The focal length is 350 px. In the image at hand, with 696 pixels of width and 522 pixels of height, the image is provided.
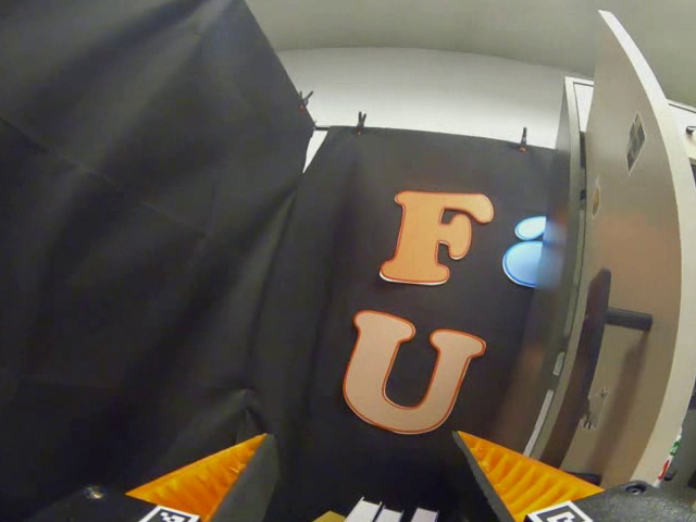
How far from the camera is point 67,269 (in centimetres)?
37.3

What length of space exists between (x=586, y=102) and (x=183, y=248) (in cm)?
75.1

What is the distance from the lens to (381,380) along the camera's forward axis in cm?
76.3

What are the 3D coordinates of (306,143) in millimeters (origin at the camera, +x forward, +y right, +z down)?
(1057, -138, -432)

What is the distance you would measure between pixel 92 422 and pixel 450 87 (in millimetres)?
2101

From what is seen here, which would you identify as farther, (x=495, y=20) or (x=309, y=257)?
(x=495, y=20)

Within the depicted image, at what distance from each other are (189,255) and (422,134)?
81.6cm

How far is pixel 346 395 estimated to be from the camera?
780 millimetres

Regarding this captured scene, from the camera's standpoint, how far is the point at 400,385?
743mm

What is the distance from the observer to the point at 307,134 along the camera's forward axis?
3.459ft

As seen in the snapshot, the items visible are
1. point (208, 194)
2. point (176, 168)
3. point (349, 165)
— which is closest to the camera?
point (176, 168)

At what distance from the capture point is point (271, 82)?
792mm

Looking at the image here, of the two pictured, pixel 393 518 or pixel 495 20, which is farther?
pixel 495 20

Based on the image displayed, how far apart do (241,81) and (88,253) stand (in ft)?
1.783

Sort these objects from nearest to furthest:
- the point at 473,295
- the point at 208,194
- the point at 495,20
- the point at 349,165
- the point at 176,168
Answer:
the point at 176,168 → the point at 208,194 → the point at 473,295 → the point at 349,165 → the point at 495,20

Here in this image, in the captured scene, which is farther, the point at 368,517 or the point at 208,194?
the point at 208,194

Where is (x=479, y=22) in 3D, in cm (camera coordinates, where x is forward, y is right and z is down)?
(149.9, 75.5, -163.9)

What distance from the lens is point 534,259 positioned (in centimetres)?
75.0

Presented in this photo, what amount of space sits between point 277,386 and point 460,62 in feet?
6.827

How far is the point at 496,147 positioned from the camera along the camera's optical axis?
36.33 inches

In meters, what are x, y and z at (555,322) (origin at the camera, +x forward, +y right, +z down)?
(0.314, 0.217, 0.073)

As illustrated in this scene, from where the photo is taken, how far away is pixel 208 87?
57.4 cm

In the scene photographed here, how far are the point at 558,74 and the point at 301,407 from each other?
2239 mm
